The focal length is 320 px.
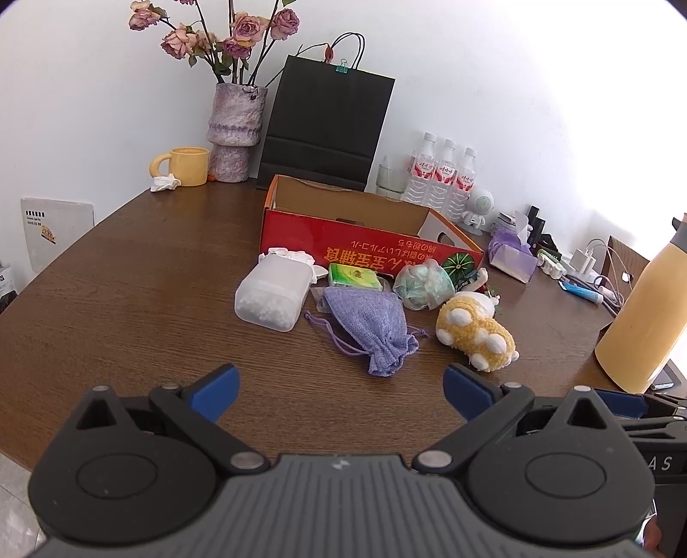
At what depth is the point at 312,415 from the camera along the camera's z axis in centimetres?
24.8

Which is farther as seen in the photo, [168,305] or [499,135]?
[499,135]

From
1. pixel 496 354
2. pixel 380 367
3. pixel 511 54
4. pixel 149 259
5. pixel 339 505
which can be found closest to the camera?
pixel 339 505

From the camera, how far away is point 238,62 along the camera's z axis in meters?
0.556

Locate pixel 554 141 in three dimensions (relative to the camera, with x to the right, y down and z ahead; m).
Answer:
(0.684, -0.474, 0.785)

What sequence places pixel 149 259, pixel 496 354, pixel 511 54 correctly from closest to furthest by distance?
pixel 496 354
pixel 149 259
pixel 511 54

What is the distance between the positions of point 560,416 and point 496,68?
96.7 cm

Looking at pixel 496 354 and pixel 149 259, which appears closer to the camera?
pixel 496 354

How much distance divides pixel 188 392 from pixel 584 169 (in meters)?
1.252

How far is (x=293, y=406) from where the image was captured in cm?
25.1

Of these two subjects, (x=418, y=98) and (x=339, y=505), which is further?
(x=418, y=98)

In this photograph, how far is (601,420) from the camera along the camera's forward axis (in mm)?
63

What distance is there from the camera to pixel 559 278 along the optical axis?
742 millimetres

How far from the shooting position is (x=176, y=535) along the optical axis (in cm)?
3.5

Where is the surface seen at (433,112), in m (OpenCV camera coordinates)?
(0.245, -0.474, 0.746)

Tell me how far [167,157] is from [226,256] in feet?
1.226

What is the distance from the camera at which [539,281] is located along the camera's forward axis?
0.678 m

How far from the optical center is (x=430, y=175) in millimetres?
794

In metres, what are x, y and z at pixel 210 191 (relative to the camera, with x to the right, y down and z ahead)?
(-0.290, -0.212, 0.638)

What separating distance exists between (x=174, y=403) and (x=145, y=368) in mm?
201

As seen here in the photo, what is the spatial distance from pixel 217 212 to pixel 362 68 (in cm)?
52.2

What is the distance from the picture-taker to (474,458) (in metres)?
0.058

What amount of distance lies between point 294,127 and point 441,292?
1.660 ft
